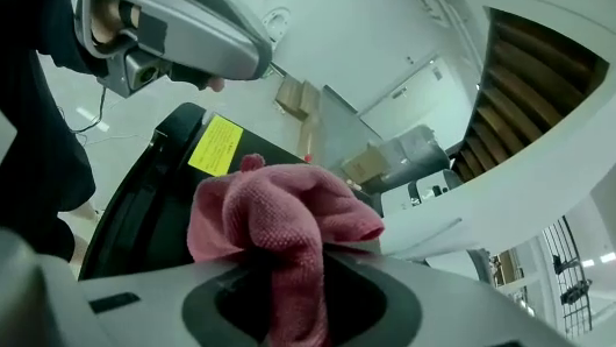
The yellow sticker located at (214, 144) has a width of 4.6 cm.
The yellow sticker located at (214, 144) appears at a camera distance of 19.8 cm.
